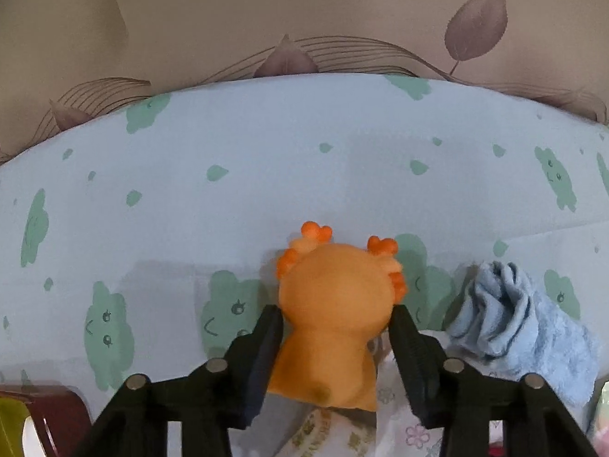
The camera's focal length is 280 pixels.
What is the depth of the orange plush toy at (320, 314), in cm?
11.4
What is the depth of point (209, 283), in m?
0.141
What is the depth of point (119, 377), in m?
0.114
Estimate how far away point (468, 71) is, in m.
0.203
